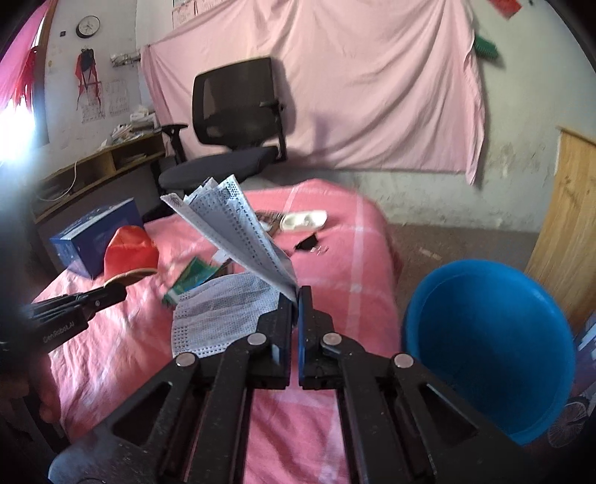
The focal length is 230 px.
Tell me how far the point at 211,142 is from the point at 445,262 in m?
1.353

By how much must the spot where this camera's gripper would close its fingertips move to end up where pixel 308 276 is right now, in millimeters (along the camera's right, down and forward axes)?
(13, -1, 79)

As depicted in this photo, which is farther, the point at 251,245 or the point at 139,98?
the point at 139,98

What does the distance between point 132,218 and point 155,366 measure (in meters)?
0.287

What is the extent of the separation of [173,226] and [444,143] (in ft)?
3.948

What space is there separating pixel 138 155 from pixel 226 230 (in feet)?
4.561

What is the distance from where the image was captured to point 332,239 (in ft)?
0.847

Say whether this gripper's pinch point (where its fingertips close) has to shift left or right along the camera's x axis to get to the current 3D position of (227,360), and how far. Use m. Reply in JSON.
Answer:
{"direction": "left", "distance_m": 0.022}

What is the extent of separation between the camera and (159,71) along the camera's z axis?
1.005 metres

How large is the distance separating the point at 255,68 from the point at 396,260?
109.2 centimetres

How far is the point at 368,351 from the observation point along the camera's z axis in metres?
0.141

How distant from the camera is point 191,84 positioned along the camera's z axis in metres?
1.042

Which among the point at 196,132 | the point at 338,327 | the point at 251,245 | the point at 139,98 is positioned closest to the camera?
the point at 251,245

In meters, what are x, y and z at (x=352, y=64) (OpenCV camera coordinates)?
(0.280, -0.828, 0.839)

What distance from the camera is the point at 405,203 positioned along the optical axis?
3.839ft

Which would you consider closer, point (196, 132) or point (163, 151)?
point (196, 132)

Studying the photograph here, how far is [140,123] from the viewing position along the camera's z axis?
111.0 cm

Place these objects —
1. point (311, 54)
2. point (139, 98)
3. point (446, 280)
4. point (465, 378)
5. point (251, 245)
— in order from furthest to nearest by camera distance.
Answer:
point (139, 98) > point (311, 54) > point (465, 378) > point (446, 280) > point (251, 245)

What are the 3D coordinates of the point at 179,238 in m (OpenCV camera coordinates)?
(-0.171, 0.001, 0.315)

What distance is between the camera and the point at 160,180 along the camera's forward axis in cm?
81.1

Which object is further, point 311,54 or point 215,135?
point 215,135

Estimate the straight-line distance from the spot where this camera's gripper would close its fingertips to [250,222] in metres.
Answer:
0.052

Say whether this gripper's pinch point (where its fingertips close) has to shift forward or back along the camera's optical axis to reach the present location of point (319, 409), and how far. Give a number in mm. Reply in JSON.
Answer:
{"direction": "back", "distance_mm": 18}

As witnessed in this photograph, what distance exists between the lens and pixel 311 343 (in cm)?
7.7

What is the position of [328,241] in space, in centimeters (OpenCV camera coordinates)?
(3.9, 0.4, 25.6)

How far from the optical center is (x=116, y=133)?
1.025 m

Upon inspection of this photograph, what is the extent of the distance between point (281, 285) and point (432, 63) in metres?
1.230
